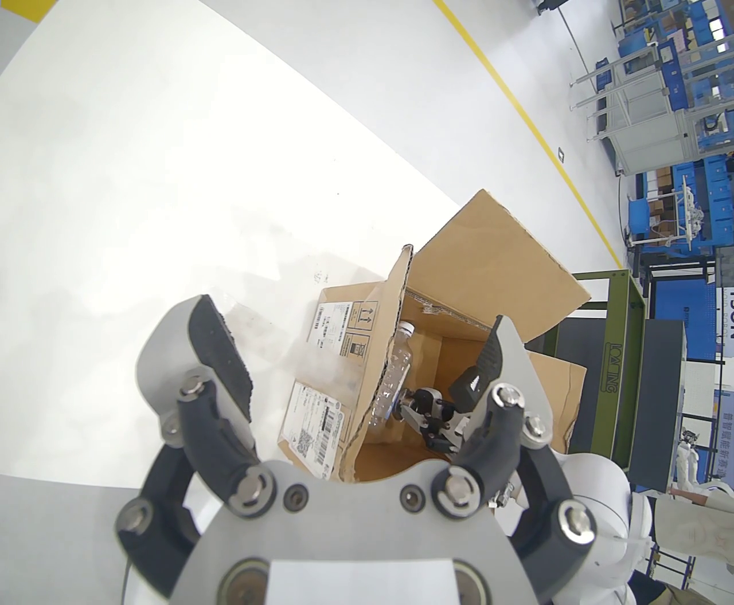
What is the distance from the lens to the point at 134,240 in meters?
0.294

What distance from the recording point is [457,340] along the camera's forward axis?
0.541 meters

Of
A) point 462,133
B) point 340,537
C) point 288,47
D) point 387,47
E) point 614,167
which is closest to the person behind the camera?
point 340,537

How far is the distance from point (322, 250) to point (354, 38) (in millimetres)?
1373

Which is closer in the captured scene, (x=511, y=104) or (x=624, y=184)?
(x=511, y=104)

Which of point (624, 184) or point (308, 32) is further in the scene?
point (624, 184)

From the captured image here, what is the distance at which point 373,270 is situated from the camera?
0.479m

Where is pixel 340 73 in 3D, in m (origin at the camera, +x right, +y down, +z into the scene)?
(-0.075, -1.020, 1.156)

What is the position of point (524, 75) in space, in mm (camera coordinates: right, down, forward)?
(1376, -1885, 2098)

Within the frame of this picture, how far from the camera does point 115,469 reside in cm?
28.2

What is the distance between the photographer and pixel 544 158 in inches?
90.20

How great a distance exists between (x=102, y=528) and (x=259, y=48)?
63.6 centimetres

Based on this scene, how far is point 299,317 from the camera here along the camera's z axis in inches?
15.92

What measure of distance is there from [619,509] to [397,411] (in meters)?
0.296

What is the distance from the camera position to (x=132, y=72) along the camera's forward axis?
0.936 feet

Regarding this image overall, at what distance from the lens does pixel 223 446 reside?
0.221 ft

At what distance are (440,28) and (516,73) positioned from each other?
0.924 metres

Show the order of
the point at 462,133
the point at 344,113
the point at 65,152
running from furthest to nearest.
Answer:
the point at 462,133, the point at 344,113, the point at 65,152

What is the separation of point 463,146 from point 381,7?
83.3 centimetres

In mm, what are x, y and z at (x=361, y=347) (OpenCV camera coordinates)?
(5, 44, 289)

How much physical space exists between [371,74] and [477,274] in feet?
4.642

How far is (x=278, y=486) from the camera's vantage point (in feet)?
0.189
